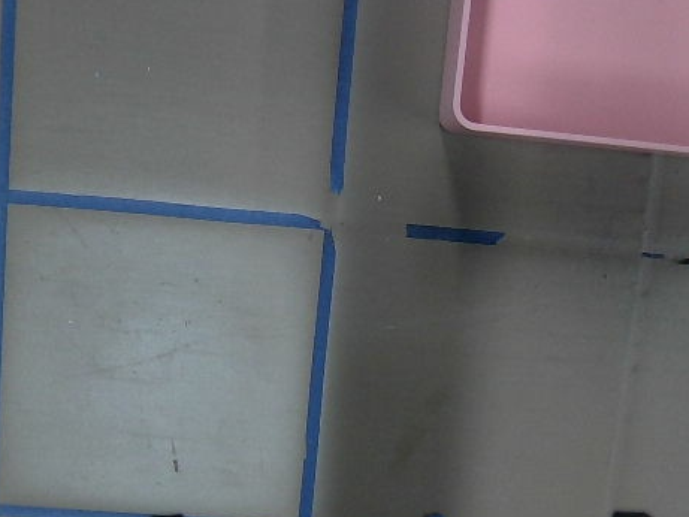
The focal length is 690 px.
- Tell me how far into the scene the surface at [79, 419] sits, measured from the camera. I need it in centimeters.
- 51.9 cm
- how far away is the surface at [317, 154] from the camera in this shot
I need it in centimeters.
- 50.9 cm
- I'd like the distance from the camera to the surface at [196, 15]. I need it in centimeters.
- 49.7 cm
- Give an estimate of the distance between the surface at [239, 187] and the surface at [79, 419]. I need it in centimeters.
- 21.2 cm
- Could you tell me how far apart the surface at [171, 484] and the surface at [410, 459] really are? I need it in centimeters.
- 18.4 cm
